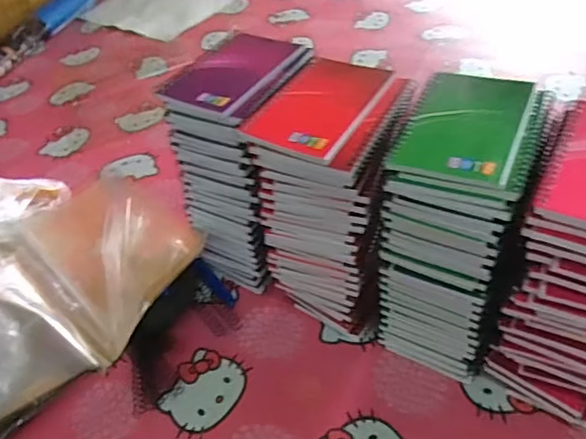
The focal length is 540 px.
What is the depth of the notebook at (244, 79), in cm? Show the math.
Edges: (157, 92), (312, 55)
Actual size ≈ 14.9 cm
Apparent size = sqrt((312 - 157)^2 + (92 - 55)^2) = 159 px
Distance = focal length * actual size / apparent size = 540 * 14.9 / 159 = 50.6 cm
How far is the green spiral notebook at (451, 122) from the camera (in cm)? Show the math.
Edges: (387, 166), (534, 83)
Actual size ≈ 12.9 cm
Apparent size = sqrt((534 - 387)^2 + (166 - 83)^2) = 169 px
Distance = focal length * actual size / apparent size = 540 * 12.9 / 169 = 41.2 cm
